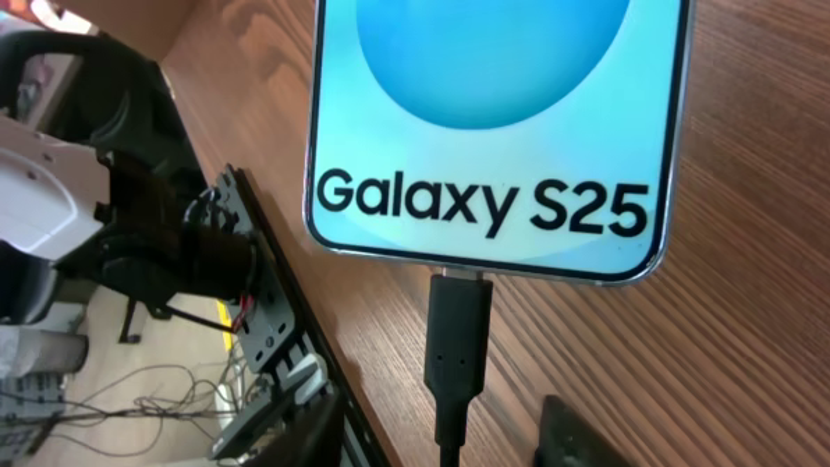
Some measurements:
To line the gripper up with the phone in its own frame, it must move 5.9 cm up.
The approach depth from the fingertips to the phone is about 1.1 cm.
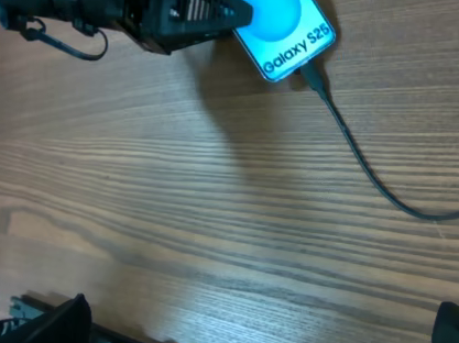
To line the gripper up with the phone in its own frame, it must move 6.4 cm up.
The approach depth from the fingertips to the phone is about 24.7 cm.
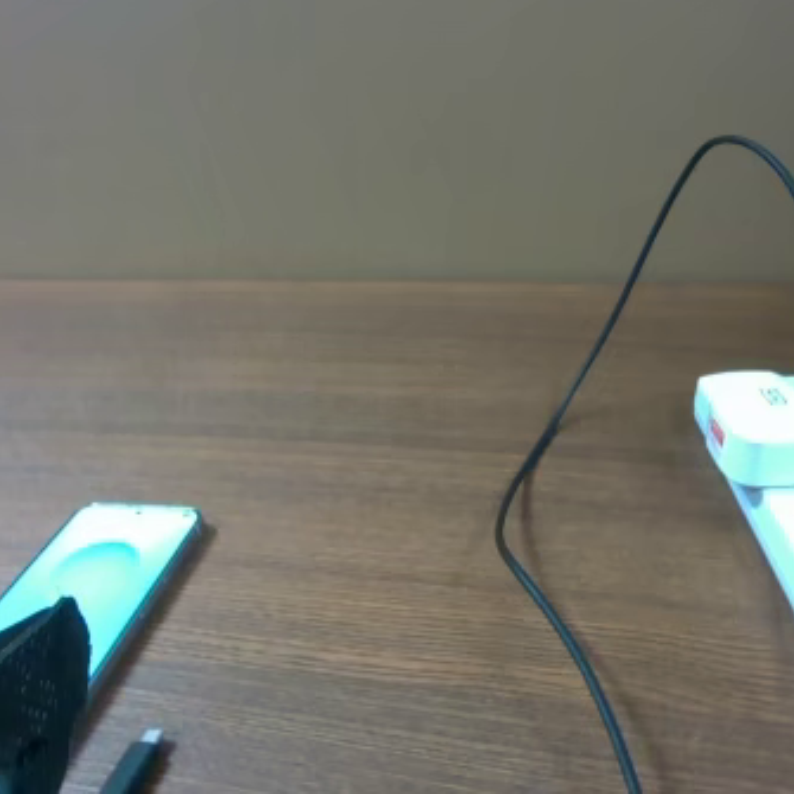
The approach depth from the fingertips to the phone is about 21.2 cm.
